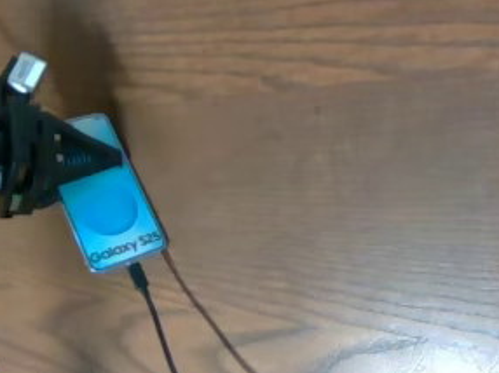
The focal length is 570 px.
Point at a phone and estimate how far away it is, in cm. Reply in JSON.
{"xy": [112, 220], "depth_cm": 49.2}
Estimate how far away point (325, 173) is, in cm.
42.1
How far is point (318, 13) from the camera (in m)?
0.423
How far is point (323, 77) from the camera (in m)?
0.422
